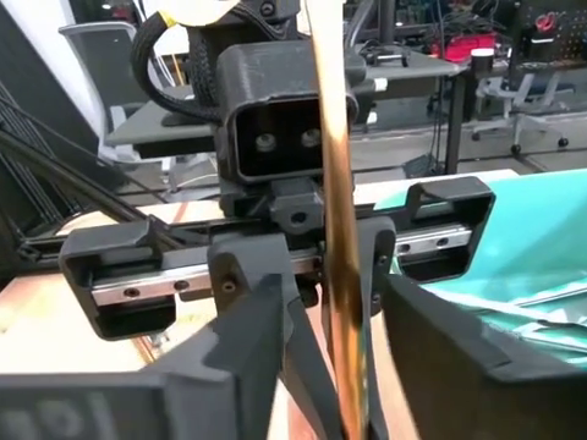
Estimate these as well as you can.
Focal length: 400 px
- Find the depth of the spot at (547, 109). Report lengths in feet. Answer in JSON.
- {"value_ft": 9.8}
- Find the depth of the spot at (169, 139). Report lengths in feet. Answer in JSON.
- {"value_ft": 2.8}
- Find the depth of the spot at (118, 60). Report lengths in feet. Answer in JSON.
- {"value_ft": 6.0}
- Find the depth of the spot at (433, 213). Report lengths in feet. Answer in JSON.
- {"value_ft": 0.6}
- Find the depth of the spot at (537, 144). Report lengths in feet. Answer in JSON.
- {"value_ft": 9.8}
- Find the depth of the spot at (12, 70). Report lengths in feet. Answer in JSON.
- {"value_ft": 8.1}
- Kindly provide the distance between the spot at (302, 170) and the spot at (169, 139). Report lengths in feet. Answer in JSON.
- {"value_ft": 2.5}
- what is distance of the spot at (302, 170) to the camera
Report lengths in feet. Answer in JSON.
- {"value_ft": 0.6}
